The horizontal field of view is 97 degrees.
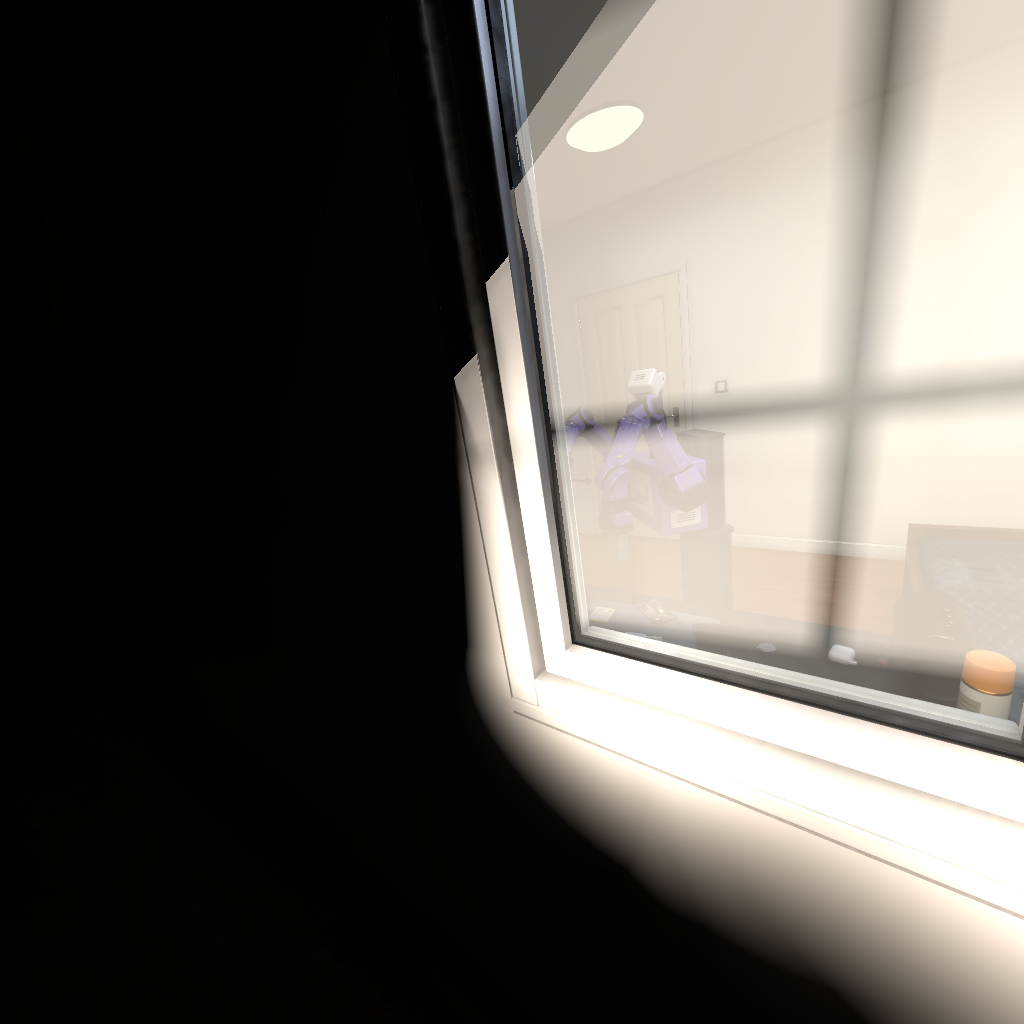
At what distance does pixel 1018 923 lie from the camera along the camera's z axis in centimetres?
38.6

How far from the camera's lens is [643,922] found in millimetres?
690

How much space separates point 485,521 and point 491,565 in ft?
0.219

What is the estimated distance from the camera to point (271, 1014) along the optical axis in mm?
1175

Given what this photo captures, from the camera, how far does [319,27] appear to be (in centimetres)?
52.1

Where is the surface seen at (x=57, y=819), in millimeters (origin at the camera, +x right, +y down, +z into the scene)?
(-1941, 1313, 1916)

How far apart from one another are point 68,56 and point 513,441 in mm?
1267

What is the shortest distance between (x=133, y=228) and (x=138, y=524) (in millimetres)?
1253

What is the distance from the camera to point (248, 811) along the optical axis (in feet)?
5.907

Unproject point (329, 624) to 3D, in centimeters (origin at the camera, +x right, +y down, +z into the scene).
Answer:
(-41.7, 25.7, 102.4)

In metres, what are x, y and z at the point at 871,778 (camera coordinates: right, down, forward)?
(0.352, 0.261, 0.439)

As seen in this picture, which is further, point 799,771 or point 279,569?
point 279,569

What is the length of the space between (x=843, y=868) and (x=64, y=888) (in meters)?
2.460

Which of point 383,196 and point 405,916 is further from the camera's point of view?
point 405,916

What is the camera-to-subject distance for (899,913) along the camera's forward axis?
1.461 ft

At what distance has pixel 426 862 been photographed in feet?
3.708

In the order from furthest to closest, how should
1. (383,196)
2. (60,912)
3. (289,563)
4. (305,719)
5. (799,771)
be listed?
(60,912) → (305,719) → (289,563) → (383,196) → (799,771)

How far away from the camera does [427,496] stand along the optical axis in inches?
26.53

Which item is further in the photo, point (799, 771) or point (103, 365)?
point (103, 365)

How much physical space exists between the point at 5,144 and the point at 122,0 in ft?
3.378

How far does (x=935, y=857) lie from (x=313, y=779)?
159.9cm

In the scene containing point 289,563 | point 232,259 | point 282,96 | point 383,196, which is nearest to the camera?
point 383,196

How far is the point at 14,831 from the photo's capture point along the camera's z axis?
1890 mm
